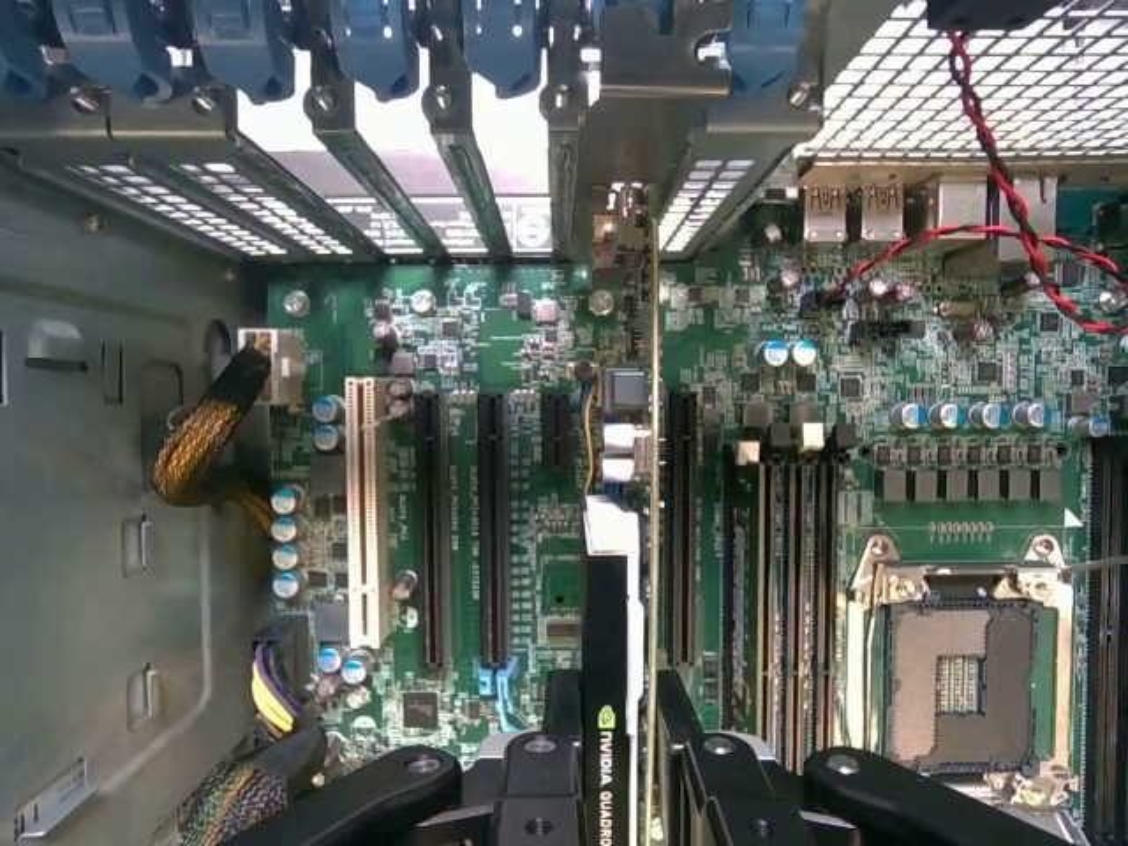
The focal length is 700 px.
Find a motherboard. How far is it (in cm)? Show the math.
Pixel: (875, 474)
Edges: (273, 480), (1106, 550)
Span in the image = sqrt((1106 - 273)**2 + (550 - 480)**2) = 836 px
Real span ~ 28.0 cm
Distance = focal length * real span / span in the image = 700 * 28.0 / 836 = 23.4 cm
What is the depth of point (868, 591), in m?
0.231
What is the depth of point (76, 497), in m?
0.150
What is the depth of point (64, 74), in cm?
11.4
